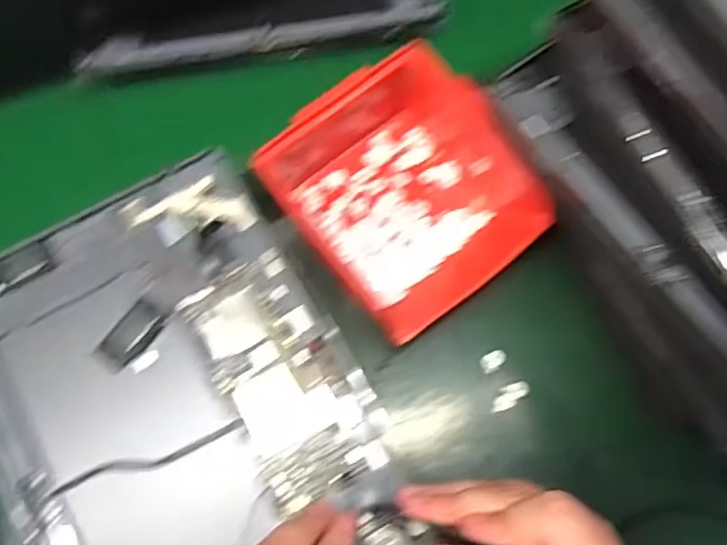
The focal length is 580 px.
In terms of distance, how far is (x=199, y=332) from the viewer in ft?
1.010

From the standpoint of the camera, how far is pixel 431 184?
1.297 feet

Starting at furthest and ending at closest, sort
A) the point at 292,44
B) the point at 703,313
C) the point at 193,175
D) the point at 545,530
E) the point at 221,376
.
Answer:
the point at 292,44 > the point at 193,175 > the point at 221,376 > the point at 703,313 > the point at 545,530

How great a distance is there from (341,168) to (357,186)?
0.016 metres

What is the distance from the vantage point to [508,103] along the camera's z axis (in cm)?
30.9

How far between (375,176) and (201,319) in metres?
0.153

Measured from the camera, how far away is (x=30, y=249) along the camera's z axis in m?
0.325

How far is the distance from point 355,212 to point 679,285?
19.4 centimetres

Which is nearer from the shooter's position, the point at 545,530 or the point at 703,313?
the point at 545,530

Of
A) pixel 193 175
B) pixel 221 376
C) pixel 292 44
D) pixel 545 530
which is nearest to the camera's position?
pixel 545 530

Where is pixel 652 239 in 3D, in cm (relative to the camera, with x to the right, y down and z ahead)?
(13.9, -1.5, 28.1)

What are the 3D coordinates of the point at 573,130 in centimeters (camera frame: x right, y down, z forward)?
(10.9, -7.2, 30.5)

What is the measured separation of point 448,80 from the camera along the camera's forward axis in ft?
1.139

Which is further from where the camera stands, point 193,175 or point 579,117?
point 193,175

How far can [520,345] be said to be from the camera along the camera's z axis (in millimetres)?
359

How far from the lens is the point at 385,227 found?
0.382m

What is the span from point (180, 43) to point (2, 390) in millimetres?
255

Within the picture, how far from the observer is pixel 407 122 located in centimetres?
40.3

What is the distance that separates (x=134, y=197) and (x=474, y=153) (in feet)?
0.704

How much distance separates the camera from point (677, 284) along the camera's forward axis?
275mm

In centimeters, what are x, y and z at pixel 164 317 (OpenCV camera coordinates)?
(-10.7, 2.5, 31.2)

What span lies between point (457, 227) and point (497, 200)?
0.104ft

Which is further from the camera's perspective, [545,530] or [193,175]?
[193,175]
